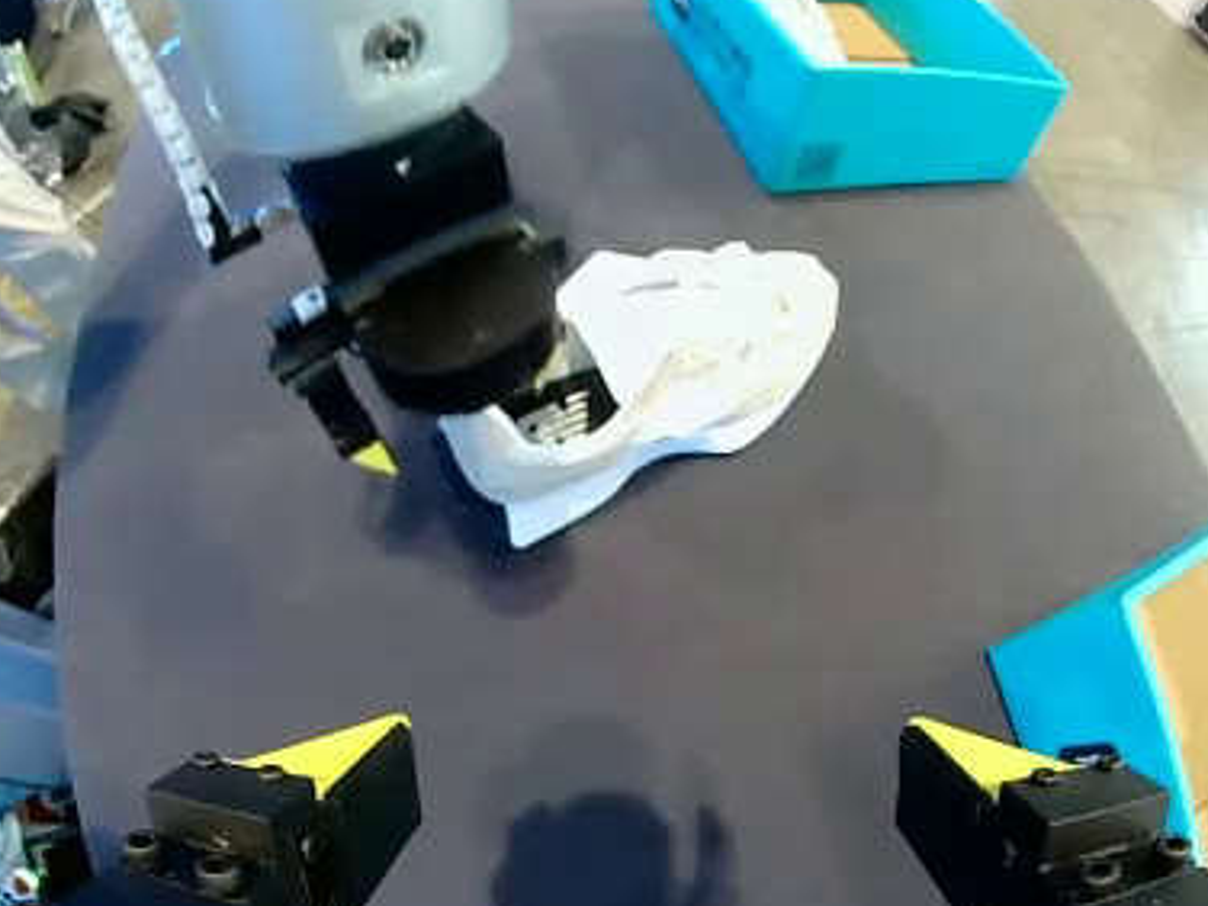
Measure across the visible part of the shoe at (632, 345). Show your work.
Real size ≈ 12.3 cm
Endpoints: (592, 257), (679, 450)
Size in the image = √((679 − 592)² + (450 − 257)²) = 212 px
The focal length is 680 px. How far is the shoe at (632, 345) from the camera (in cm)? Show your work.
Depth = focal length × real size ÷ size in the image = 680 × 12.3 ÷ 212 = 39.5 cm
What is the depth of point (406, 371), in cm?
19.0
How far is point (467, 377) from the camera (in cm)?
19.8
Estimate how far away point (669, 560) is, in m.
0.42
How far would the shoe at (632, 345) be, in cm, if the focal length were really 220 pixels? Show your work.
Depth = focal length × real size ÷ size in the image = 220 × 12.3 ÷ 212 = 12.8 cm
